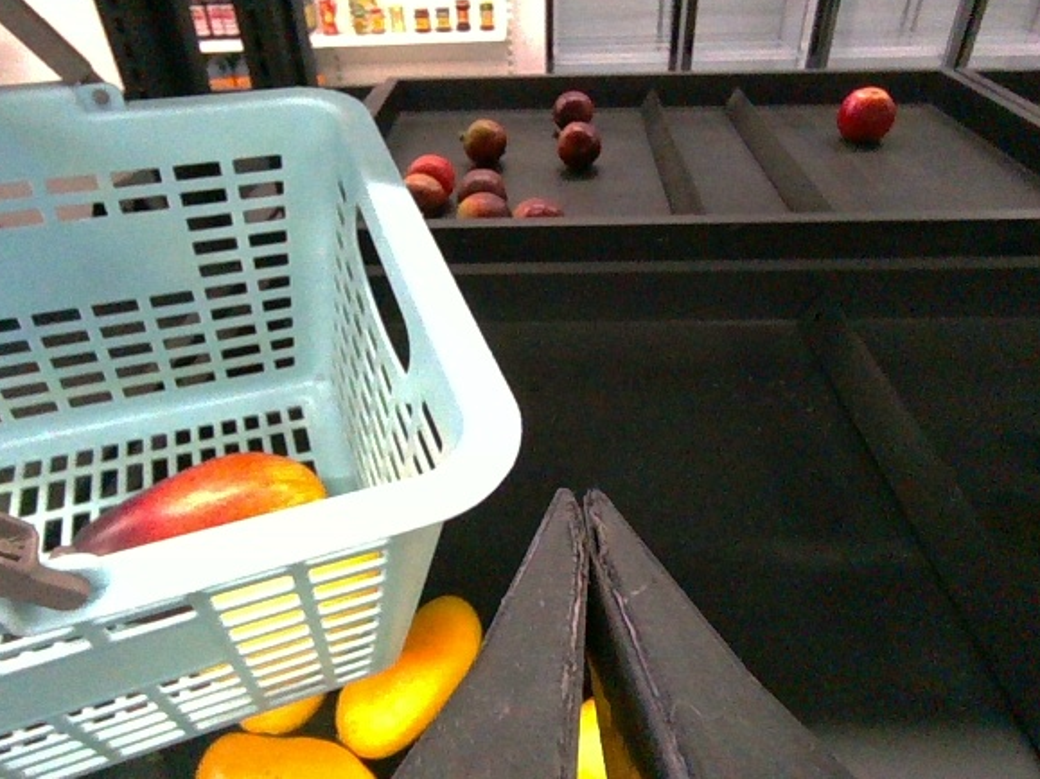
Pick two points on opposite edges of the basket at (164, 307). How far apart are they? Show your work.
Actual span ≈ 29.7 cm
Endpoints: (233, 94), (233, 720)
Span in pixels = 720 - 94 = 626 px
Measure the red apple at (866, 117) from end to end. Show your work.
Actual span ≈ 10.0 cm
Endpoints: (866, 87), (866, 142)
Span in pixels = 142 - 87 = 55 px
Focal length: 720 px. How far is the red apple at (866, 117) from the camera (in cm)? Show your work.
Distance = focal length · actual span / span in pixels = 720 · 10.0 / 55 = 130.9 cm
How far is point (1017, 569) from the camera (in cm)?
54.9
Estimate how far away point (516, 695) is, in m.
0.06
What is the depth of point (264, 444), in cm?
44.8
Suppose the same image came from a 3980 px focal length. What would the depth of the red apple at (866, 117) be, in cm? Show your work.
Distance = focal length · actual span / span in pixels = 3980 · 10.0 / 55 = 723.6 cm
